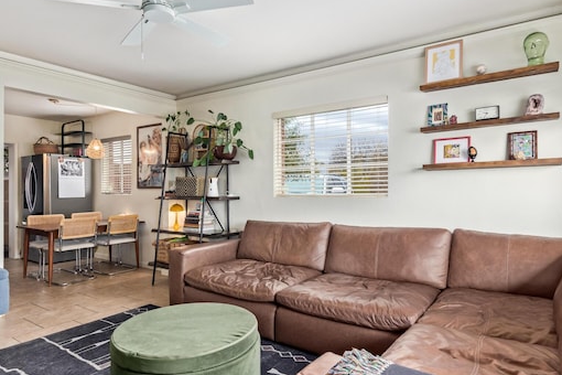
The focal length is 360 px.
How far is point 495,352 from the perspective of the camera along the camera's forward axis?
5.07 feet

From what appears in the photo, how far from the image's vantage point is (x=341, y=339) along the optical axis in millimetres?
2306

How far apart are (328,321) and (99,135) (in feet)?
18.1

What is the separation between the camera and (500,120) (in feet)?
8.77

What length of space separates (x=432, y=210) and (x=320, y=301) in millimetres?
1342

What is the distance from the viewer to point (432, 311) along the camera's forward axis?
2107 mm

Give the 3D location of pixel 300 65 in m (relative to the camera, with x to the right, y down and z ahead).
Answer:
(0.20, -1.27, 3.73)

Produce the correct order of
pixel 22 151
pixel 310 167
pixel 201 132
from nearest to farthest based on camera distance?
pixel 310 167, pixel 201 132, pixel 22 151

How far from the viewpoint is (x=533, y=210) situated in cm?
262

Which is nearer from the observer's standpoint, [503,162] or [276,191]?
[503,162]

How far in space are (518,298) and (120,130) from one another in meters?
5.75

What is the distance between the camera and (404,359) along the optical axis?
151cm

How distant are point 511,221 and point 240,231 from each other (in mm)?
2759

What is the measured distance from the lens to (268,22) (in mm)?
2772

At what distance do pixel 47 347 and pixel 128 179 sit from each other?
11.6ft

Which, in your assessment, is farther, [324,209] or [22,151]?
[22,151]

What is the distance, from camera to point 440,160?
2973 mm

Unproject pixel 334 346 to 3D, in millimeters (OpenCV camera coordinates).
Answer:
(351, 1045, 2343)

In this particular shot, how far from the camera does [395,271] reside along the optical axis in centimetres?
279

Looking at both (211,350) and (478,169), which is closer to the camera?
(211,350)

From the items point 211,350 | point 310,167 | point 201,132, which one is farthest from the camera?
point 201,132

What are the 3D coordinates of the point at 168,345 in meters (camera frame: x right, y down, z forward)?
(-0.55, 0.78, 1.76)

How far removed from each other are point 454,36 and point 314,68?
4.32 feet
